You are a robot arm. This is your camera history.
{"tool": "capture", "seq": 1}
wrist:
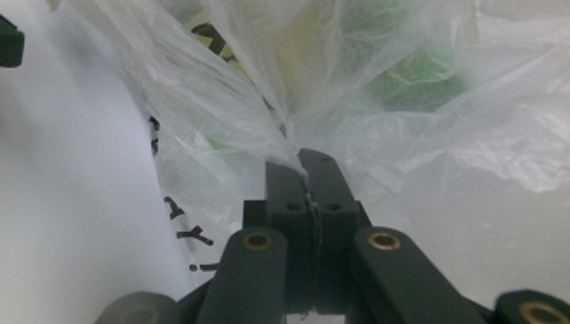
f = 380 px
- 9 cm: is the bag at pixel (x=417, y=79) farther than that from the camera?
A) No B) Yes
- B
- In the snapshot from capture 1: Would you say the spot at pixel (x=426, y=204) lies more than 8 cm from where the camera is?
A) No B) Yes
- B
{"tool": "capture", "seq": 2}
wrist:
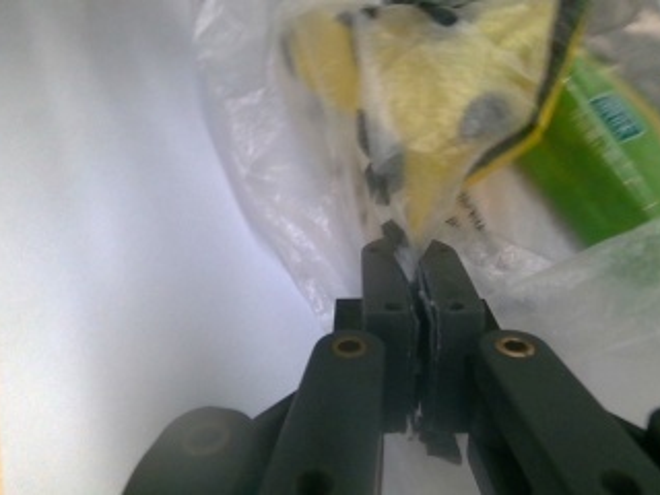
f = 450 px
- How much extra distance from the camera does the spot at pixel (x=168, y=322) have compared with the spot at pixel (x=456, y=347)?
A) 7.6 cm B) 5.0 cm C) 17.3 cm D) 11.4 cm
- B
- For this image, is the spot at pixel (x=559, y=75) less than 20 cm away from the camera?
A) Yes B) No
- A
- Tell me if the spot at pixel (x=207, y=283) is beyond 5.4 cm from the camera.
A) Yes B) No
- A
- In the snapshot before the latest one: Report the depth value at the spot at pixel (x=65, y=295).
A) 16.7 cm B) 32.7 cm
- A
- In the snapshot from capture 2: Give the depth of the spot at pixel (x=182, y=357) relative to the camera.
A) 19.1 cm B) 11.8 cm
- B
